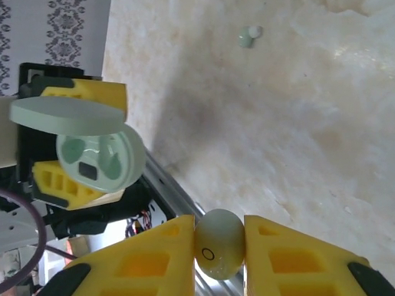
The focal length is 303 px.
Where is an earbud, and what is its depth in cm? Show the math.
Position in the image: (218, 243)
Edge pixels: (219, 208), (219, 280)
Apparent span = 280 − 208 = 72 px
Real span ≈ 2.0 cm
Depth = focal length × real span ÷ apparent span = 303 × 2.0 ÷ 72 = 8.4 cm
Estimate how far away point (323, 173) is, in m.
0.26
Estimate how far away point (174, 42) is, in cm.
43.2
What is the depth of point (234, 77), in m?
0.34
